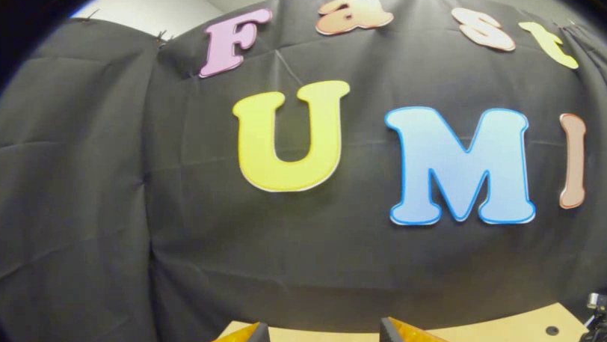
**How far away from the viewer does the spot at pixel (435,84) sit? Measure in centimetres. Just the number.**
49.9

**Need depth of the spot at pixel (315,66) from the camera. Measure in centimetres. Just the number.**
63.3

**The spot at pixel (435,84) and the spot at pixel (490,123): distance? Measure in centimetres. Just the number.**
17.1

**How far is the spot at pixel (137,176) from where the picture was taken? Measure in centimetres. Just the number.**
82.2

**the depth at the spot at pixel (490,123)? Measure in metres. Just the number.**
0.432

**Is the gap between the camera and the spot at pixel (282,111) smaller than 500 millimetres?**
No

